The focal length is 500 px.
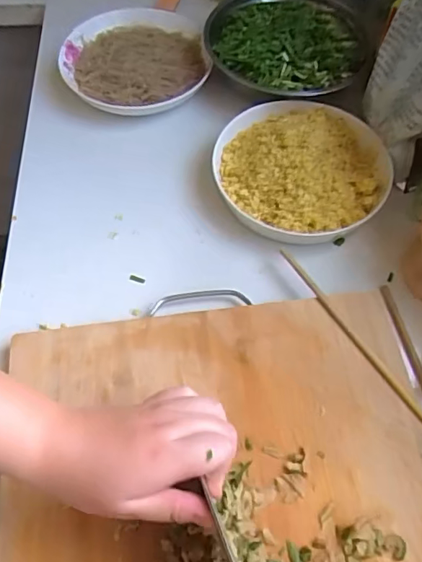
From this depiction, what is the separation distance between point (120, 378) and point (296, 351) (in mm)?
168

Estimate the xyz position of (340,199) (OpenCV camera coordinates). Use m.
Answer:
(0.142, -0.089, 0.547)

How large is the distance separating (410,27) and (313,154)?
161mm

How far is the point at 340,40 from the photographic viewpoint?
63.5 centimetres

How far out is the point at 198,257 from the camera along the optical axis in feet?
1.847

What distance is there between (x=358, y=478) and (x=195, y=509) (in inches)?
6.87

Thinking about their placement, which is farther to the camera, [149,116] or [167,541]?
[149,116]

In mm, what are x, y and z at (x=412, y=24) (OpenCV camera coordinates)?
(208, -265, 517)

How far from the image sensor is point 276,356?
0.479 meters

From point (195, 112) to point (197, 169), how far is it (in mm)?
90

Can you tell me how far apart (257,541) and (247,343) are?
0.171 metres

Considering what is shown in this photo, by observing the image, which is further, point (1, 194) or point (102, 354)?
point (1, 194)

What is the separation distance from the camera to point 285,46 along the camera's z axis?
60.9cm

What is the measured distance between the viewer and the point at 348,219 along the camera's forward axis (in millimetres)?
545

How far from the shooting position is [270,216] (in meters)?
0.543

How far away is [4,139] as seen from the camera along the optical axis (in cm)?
99.2

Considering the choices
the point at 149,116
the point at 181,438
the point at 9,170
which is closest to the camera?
the point at 181,438

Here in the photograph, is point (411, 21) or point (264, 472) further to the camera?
point (411, 21)

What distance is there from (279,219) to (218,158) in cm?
11.2

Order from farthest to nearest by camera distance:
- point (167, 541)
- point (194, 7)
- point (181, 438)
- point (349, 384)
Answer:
point (194, 7) → point (349, 384) → point (167, 541) → point (181, 438)

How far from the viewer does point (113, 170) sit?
60.8 cm

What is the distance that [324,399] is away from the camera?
0.455 meters

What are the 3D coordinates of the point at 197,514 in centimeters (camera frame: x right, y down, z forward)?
(-0.8, 14.3, 30.6)
